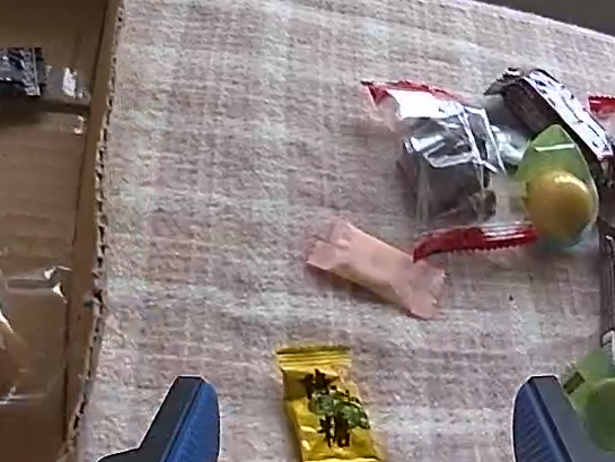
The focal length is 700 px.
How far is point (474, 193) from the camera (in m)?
0.263
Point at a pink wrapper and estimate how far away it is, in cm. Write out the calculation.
Position in the image: (377, 268)
Endpoints: (316, 239), (440, 297)
Size in pixels = √((440 − 316)² + (297 − 239)²) = 137 px
True size ≈ 5.0 cm
Depth = focal length × true size / size in pixels = 700 × 5.0 / 137 = 25.5 cm
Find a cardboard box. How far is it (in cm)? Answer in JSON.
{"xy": [111, 94], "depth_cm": 18.4}
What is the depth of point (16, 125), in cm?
23.7
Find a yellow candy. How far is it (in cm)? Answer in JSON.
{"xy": [331, 418], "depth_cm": 20.7}
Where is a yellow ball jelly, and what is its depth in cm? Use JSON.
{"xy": [563, 198], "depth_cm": 27.2}
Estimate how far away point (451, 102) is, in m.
0.276
